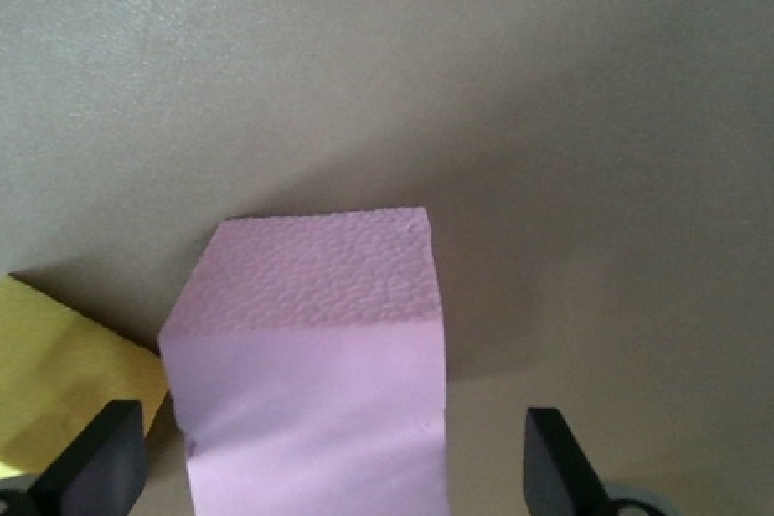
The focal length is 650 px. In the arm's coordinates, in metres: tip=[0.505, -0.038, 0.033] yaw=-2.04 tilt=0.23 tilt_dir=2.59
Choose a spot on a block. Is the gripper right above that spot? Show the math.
Block: pixel (300, 342)
Going straight down, the gripper lands at: (334, 440)
Gap right in the picture ≈ -0.004 m
Gap up in the picture ≈ 0.039 m
Picture right, in the arm's axes = (cos(yaw), sin(yaw)) = (cos(-2.04), sin(-2.04)) = (-0.452, -0.892)
Picture up, in the arm's axes = (-sin(yaw), cos(yaw)) = (0.892, -0.452)
Move = gap right × picture right + gap up × picture up = -0.004 × (-0.452, -0.892) + 0.039 × (0.892, -0.452) = (0.037, -0.014) m
Target = tip + move = (0.505, -0.038) + (0.037, -0.014) = (0.542, -0.052) m
Length of the move = √(0.037² + (-0.014)²) = 0.040 m
Lined up (within 0.02 m)? 0.040 ≥ 0.02, so no
